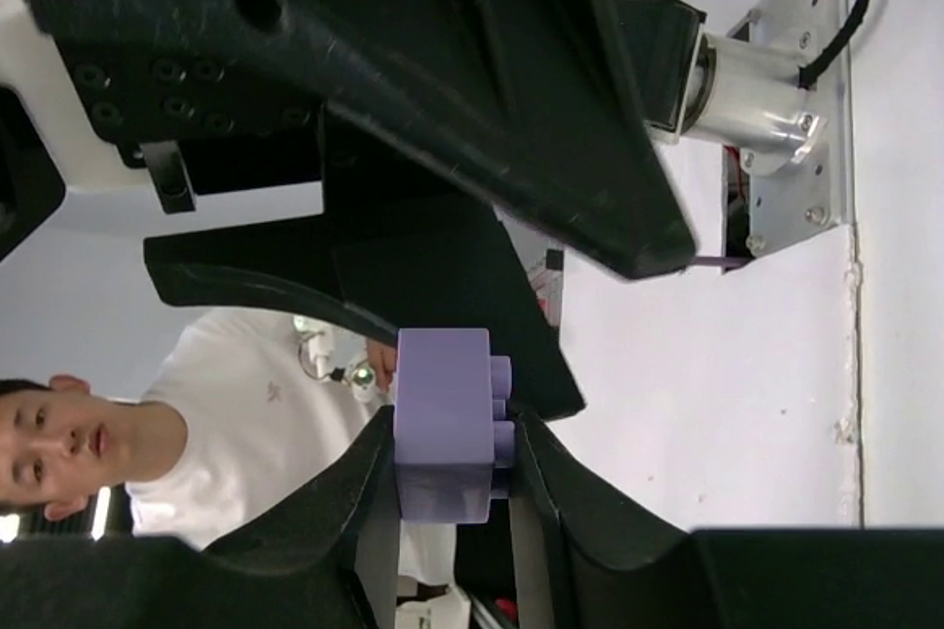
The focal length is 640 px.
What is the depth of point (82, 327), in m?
2.138
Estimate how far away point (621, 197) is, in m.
0.103
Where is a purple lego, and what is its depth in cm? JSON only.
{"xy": [444, 423], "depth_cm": 12.1}
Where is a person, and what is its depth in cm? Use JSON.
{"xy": [182, 446], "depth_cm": 98.8}
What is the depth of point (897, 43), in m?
0.356
